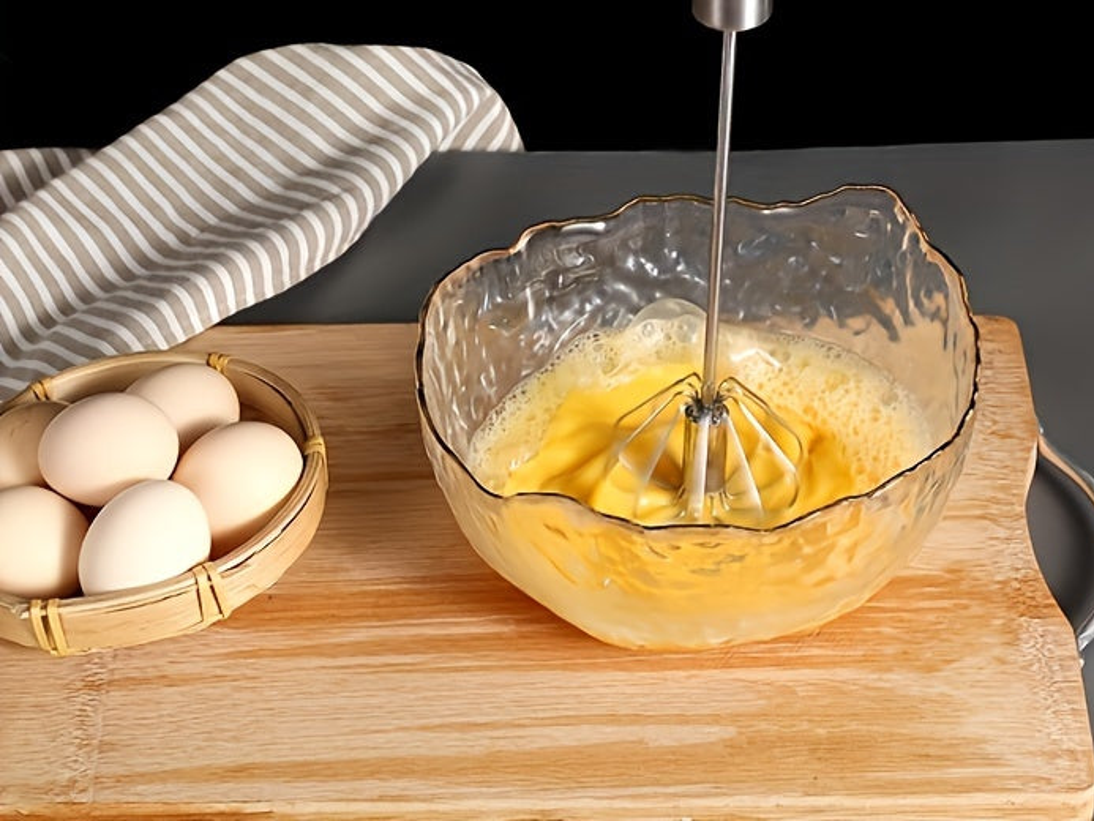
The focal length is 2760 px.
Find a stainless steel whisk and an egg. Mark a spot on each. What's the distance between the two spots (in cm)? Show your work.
Stainless steel whisk: at (714, 403), depth: about 96.6 cm
Egg: at (106, 446), depth: about 93.0 cm
Difference across the image: about 20.6 cm
Depth difference = 96.6 - 93.0 = 3.6 cm
Distance = sqrt(difference across the image^2 + depth difference^2) = sqrt(20.6^2 + 3.6^2) = 20.9 cm
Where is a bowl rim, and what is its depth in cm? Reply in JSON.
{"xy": [745, 206], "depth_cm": 104.9}
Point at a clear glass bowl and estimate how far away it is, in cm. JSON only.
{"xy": [766, 289], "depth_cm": 105.8}
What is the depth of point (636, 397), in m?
1.008
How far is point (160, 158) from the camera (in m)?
1.211
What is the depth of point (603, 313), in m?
1.062
